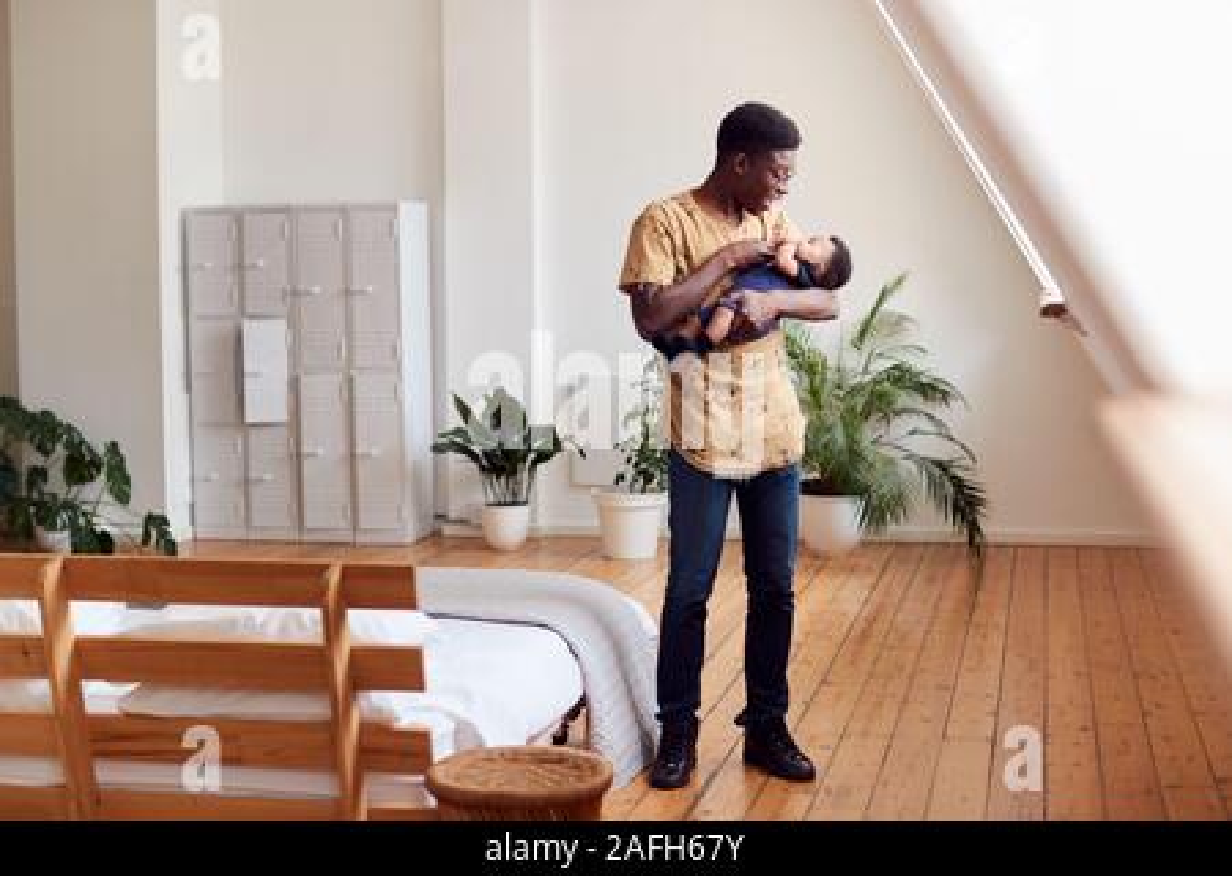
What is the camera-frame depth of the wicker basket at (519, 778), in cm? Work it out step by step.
Edges: (425, 783), (612, 783)
Real size parallel to the image plane ≈ 26.9 cm
Size in pixels = 612 - 425 = 187 px
Focal length ≈ 1670 px
Depth = focal length · real size / size in pixels = 1670 · 26.9 / 187 = 240.2 cm
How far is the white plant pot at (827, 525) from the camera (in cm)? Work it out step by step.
Edges: (799, 528), (862, 528)
Real size parallel to the image plane ≈ 27.4 cm
Size in pixels = 862 - 799 = 63 px
Depth = focal length · real size / size in pixels = 1670 · 27.4 / 63 = 726.3 cm
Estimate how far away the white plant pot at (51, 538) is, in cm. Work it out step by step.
Edges: (35, 538), (72, 542)
Real size parallel to the image plane ≈ 17.2 cm
Size in pixels = √((72 - 35)² + (542 - 538)²) = 37 px
Depth = focal length · real size / size in pixels = 1670 · 17.2 / 37 = 776.3 cm
